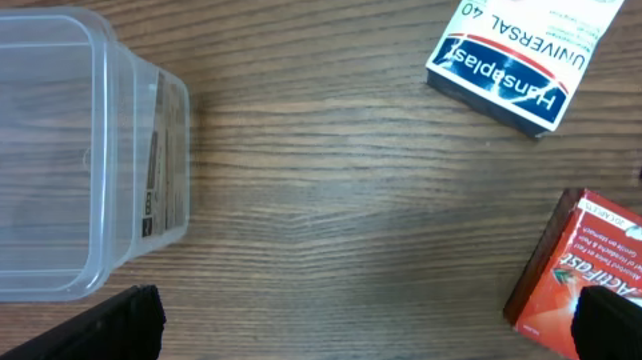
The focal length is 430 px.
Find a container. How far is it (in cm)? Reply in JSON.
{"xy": [64, 162], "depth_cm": 29.9}
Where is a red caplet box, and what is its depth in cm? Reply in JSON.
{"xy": [603, 247], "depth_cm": 23.0}
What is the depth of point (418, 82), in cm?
27.8
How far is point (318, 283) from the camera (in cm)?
27.7
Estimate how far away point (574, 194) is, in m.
0.249
